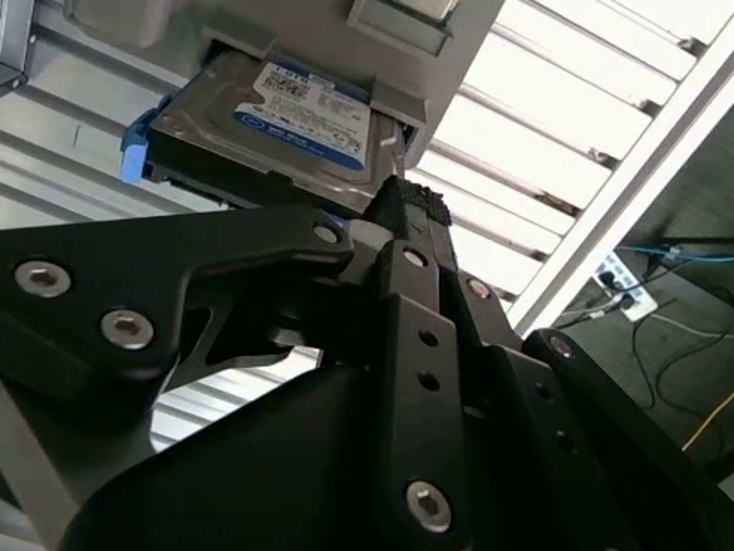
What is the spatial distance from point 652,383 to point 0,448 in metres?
1.747

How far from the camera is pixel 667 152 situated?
368 mm

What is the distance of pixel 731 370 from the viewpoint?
1548 mm

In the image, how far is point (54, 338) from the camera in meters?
0.066

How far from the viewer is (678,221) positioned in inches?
52.10

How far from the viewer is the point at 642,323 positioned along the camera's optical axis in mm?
1489

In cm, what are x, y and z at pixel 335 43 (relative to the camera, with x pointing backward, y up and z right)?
(-33.0, 13.2, -1.8)

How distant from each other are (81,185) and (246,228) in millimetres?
351

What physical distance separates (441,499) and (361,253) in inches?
2.60

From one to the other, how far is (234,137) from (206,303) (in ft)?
0.479

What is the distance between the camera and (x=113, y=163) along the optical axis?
39.1 centimetres

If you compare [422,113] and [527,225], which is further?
[527,225]

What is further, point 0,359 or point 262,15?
point 262,15

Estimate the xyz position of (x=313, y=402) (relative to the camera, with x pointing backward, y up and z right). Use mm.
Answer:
(-82, -17, -7)

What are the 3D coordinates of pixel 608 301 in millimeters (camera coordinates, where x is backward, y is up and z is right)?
(-1452, -64, 594)

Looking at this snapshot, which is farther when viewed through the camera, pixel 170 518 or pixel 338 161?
pixel 338 161

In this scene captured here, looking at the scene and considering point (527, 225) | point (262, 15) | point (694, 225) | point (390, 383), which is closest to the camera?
point (390, 383)

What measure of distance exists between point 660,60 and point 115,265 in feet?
1.149

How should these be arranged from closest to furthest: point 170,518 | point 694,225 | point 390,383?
point 170,518, point 390,383, point 694,225

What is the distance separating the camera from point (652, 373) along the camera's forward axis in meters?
1.575

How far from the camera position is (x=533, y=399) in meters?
0.091

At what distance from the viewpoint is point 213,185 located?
0.223 metres

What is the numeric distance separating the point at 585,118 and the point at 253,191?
0.763 ft
